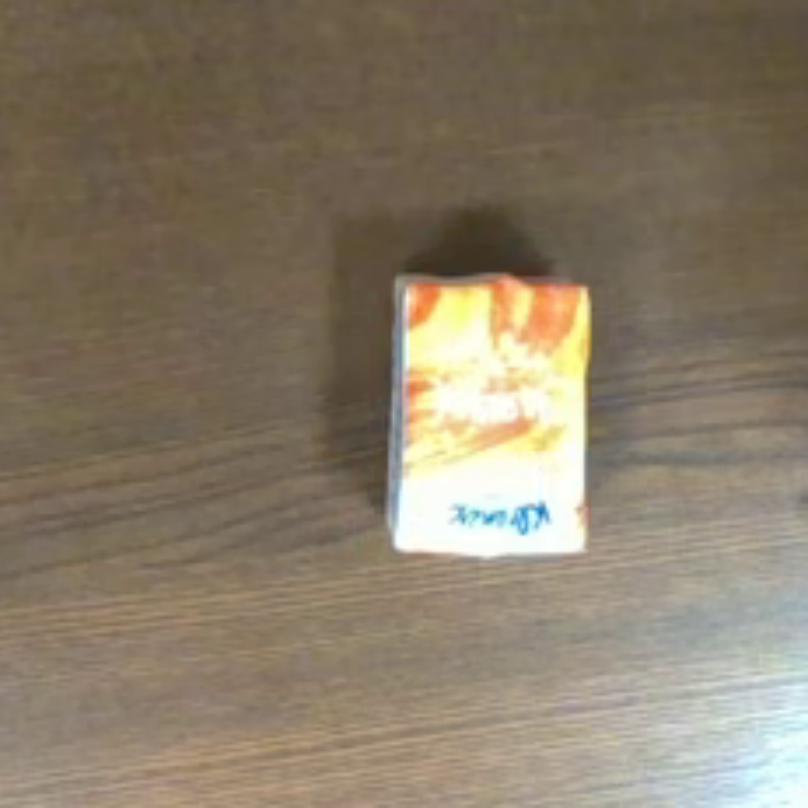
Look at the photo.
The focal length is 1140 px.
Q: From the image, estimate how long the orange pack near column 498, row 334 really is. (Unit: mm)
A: Somewhere around 75 millimeters.
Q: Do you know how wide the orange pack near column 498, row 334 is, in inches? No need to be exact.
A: 2 inches, roughly.
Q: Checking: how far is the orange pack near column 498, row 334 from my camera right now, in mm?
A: The camera is 307 millimeters from the orange pack near column 498, row 334.
